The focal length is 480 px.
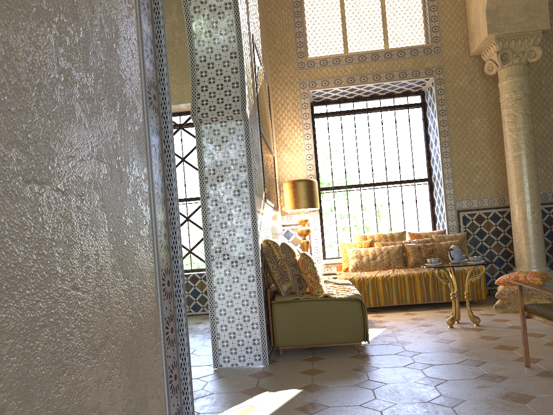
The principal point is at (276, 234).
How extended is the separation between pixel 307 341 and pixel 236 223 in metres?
1.82

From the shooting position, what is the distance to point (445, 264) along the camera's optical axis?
296 inches

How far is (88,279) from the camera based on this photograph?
1597 mm

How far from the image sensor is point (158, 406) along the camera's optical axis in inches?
84.6

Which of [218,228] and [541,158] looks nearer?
[218,228]

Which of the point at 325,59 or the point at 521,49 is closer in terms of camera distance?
the point at 521,49

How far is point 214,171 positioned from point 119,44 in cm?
403

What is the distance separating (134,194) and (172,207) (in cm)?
49

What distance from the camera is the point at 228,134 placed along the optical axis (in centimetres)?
606

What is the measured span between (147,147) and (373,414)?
9.90 feet

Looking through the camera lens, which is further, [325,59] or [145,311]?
[325,59]

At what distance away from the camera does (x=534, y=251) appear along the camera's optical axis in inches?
379

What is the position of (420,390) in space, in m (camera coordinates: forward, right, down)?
(4.58, 1.38, 1.50)

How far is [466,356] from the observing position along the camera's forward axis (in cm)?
565

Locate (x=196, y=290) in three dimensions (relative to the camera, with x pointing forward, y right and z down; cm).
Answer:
(1115, -186, 132)

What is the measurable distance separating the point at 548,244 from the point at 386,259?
3720 mm

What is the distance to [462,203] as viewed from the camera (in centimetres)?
1066

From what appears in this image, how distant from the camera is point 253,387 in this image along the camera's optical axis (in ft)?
16.9

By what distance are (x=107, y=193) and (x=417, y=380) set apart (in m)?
4.11

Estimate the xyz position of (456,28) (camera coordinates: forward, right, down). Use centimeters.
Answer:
(1073, 404, -461)

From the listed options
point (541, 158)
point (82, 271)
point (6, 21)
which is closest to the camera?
point (6, 21)

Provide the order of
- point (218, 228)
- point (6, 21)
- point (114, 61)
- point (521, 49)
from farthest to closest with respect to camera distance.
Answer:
point (521, 49) > point (218, 228) > point (114, 61) > point (6, 21)

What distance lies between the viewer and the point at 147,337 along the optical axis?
209 cm
